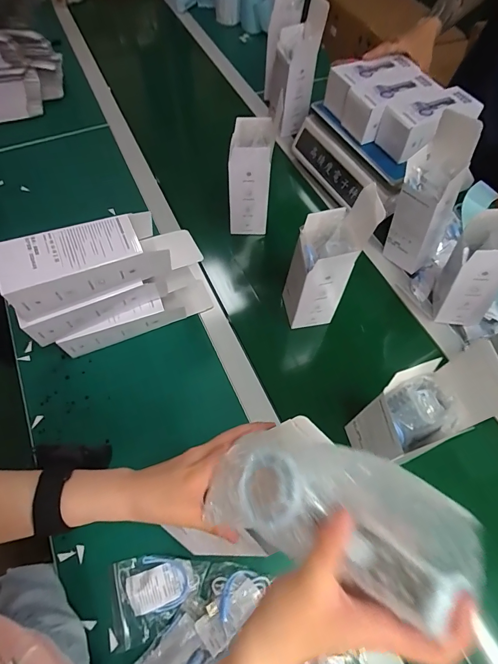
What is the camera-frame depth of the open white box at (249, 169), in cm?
68.2
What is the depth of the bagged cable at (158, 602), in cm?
44.9
